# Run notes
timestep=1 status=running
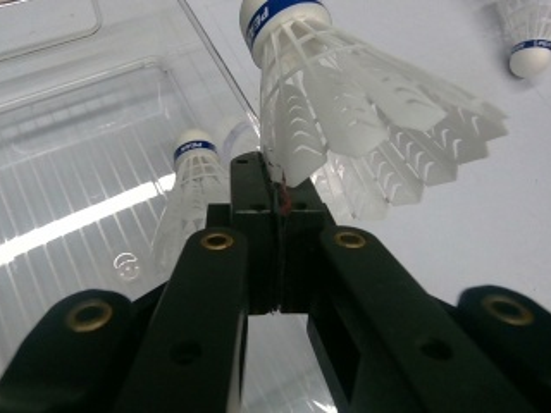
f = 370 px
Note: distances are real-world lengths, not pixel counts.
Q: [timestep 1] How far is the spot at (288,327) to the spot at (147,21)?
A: About 9.0 inches
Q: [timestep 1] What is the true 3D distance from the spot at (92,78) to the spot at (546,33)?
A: About 13.0 inches
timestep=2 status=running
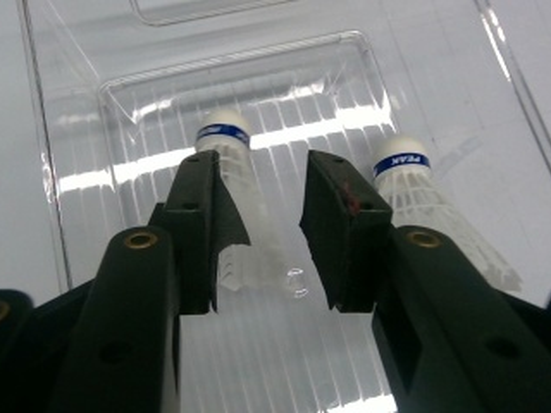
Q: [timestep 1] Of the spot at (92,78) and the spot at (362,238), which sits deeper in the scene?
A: The spot at (92,78)
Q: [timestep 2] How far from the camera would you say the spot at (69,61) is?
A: About 7.6 inches
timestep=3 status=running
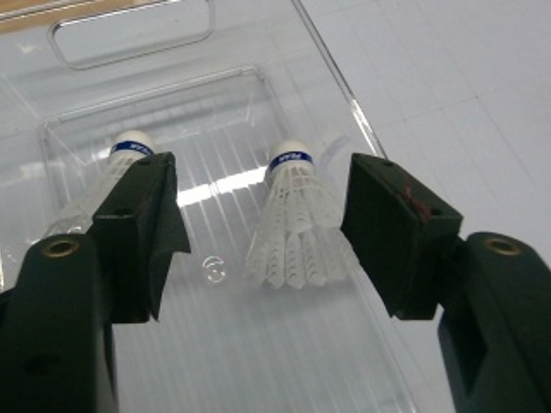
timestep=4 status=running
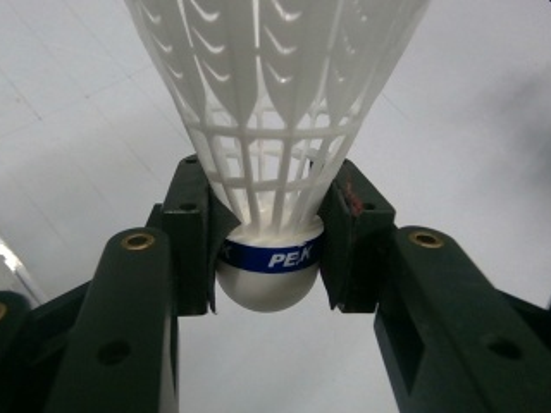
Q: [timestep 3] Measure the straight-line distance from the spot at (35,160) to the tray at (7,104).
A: About 1.8 inches
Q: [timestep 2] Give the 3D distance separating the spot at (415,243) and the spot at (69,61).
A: About 7.9 inches
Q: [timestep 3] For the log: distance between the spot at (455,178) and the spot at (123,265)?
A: About 9.2 inches
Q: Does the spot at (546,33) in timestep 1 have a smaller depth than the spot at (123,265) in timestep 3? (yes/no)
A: No
